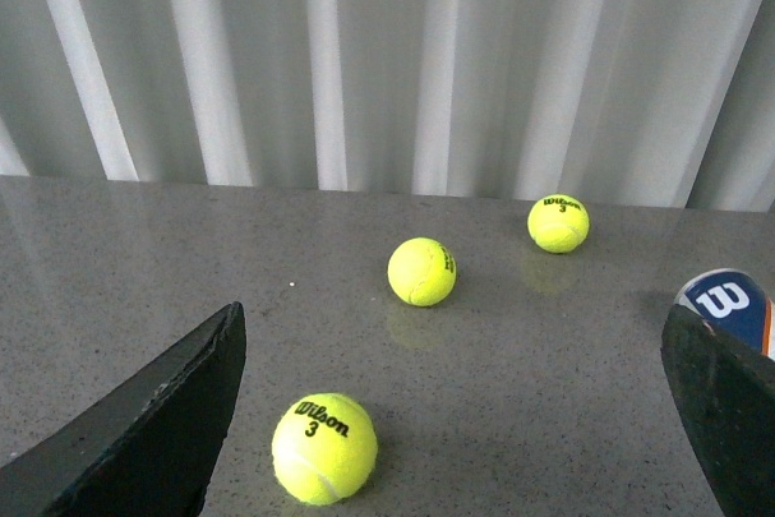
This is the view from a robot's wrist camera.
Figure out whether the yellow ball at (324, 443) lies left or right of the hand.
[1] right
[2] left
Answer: 2
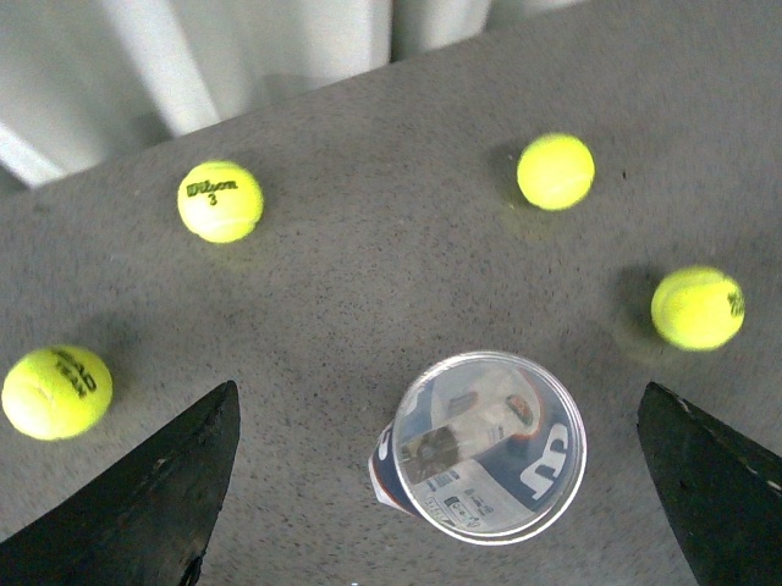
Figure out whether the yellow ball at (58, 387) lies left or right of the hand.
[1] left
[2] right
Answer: 1
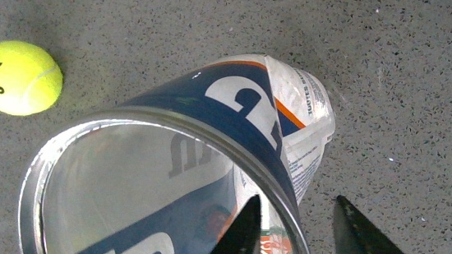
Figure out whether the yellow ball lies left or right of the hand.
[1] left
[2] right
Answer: 1
